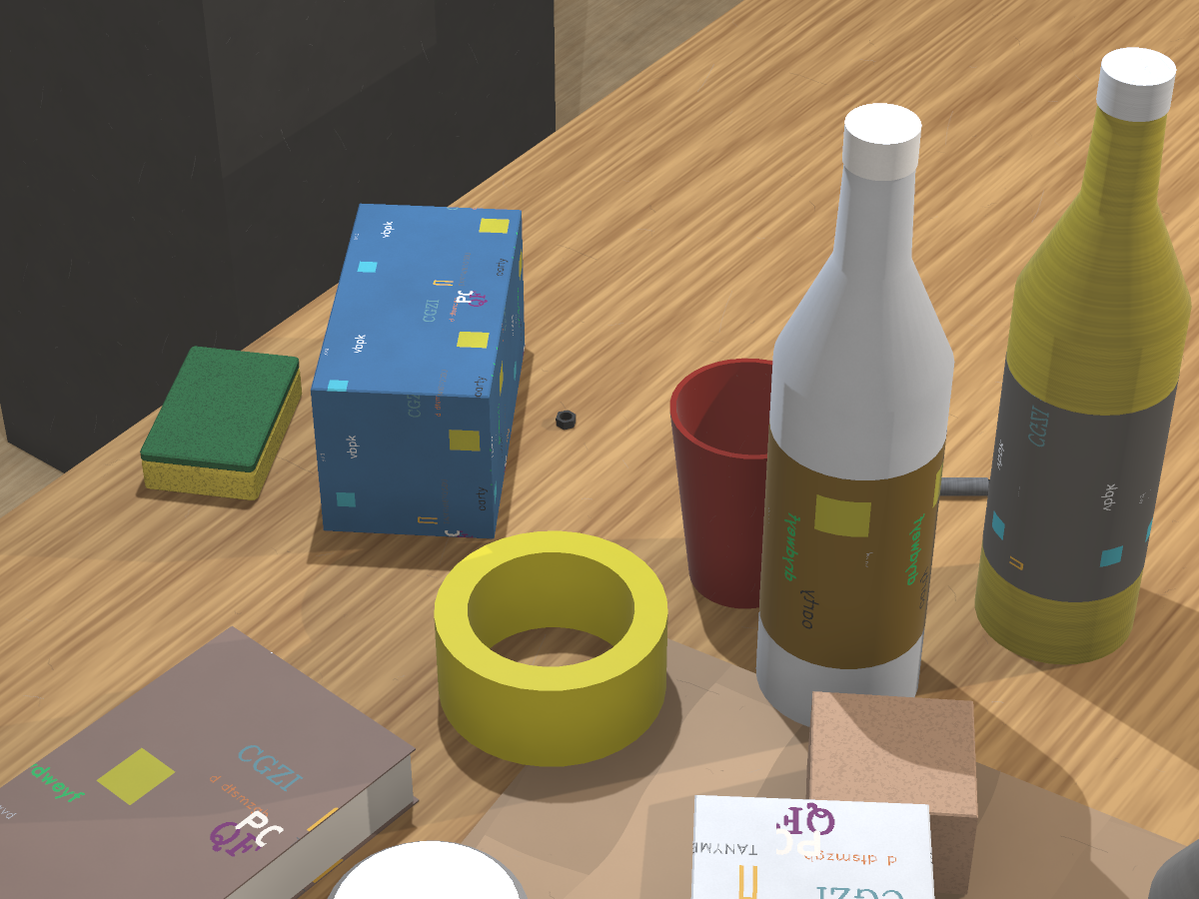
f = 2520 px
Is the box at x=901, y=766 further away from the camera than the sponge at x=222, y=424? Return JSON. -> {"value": false}
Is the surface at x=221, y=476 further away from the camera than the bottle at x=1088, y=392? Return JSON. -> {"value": true}
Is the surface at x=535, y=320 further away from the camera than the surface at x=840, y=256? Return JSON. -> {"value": true}
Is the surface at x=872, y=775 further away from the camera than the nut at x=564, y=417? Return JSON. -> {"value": false}
